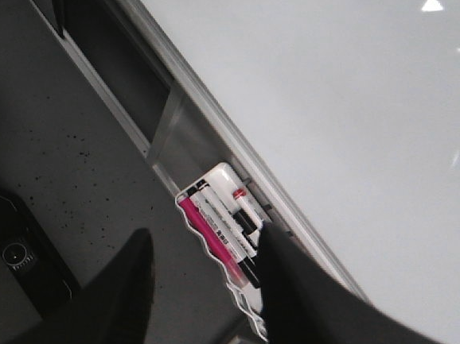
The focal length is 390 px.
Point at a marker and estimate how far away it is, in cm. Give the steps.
Pixel: (197, 221)
Endpoints: (179, 196), (244, 285)
Size in the image = sqrt((244 - 179)**2 + (285 - 196)**2) = 110 px
Real size ~ 13.3 cm
Depth = focal length * real size / size in the image = 390 * 13.3 / 110 = 47.2 cm
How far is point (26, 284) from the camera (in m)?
0.879
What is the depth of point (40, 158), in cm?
112.7
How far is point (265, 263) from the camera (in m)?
0.106
